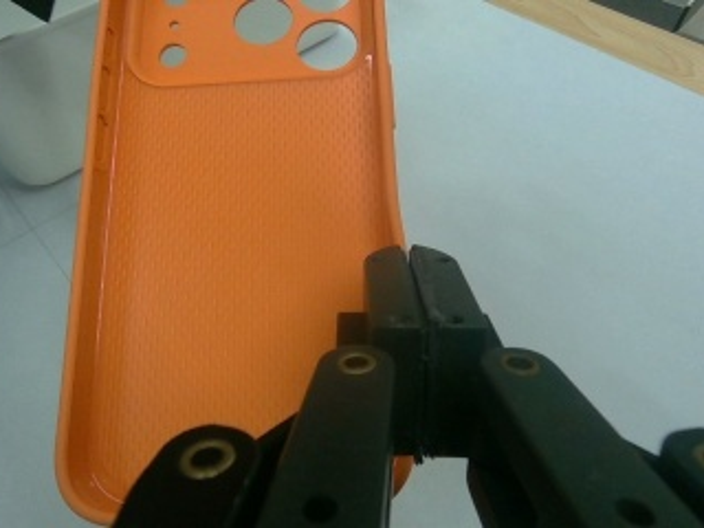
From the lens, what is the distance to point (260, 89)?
0.170 meters

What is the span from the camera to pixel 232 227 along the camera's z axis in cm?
15.6

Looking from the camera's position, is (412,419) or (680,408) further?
(680,408)

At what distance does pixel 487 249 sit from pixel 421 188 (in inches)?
2.29

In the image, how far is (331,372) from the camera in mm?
71

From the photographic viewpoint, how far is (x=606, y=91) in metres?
0.338

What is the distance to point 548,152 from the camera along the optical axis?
0.307 m

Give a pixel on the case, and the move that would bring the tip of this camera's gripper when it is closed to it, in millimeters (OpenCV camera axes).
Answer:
[229,273], offset (-49, -5, 38)

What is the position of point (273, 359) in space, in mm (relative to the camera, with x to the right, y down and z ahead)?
(-22, 28, 138)

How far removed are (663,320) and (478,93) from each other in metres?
0.196

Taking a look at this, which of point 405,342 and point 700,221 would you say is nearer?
point 405,342

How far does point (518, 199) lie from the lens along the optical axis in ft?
0.940

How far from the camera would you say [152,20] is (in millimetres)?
181

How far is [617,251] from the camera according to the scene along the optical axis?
10.28 inches

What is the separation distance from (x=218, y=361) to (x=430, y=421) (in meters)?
0.079

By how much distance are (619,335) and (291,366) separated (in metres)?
0.179

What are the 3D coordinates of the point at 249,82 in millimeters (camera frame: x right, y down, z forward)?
(-37, -65, 171)

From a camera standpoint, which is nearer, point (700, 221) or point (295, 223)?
point (295, 223)
